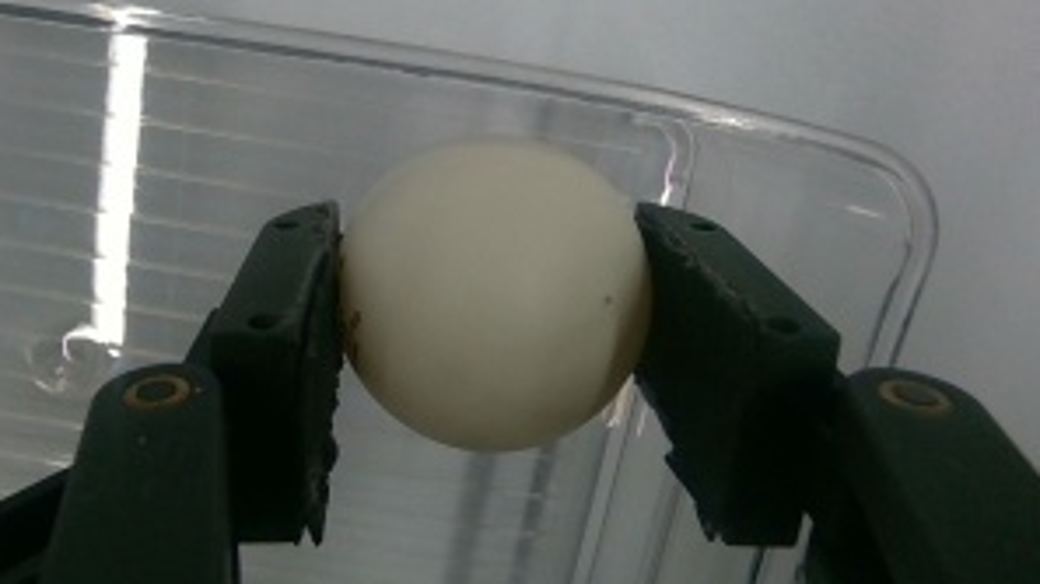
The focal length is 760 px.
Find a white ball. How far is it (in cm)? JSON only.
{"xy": [495, 288], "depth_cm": 7.7}
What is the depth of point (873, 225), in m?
0.17
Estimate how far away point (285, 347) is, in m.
0.07
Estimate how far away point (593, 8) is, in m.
0.16
